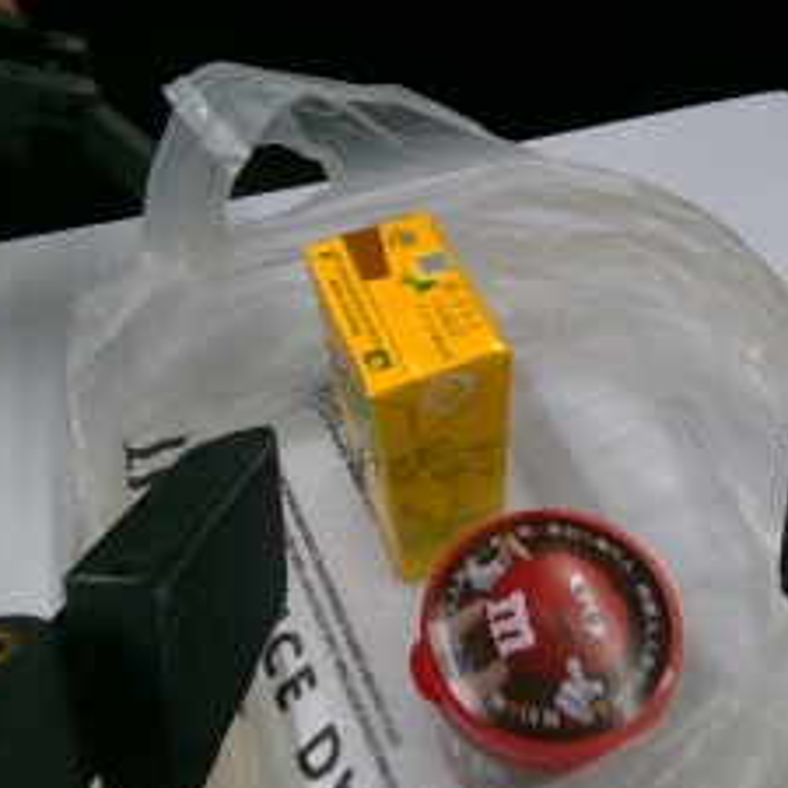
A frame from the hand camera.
If we moved the tub at (548, 639) instead of the camera, which way sideways would it need to go to be horizontally centred in the photo? left
Compared to the tub at (548, 639), is the juice box at (415, 383) more to the left or to the right in this photo? left
If the juice box at (415, 383) is your reference, is the tub at (548, 639) up or down in this image? down
In this gripper camera view, is the tub at (548, 639) too wide to fit between fingers that open to 5 inches? no
